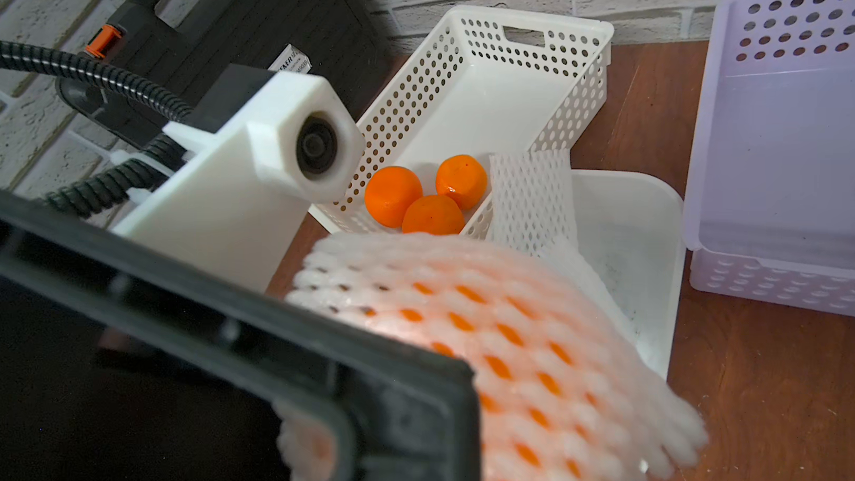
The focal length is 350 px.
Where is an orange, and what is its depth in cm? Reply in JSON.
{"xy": [394, 189], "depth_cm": 42.7}
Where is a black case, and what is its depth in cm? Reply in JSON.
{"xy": [278, 1], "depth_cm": 47.7}
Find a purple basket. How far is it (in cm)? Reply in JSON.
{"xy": [843, 91], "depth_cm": 31.7}
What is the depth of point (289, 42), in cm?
50.4
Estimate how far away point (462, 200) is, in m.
0.416
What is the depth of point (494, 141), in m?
0.463
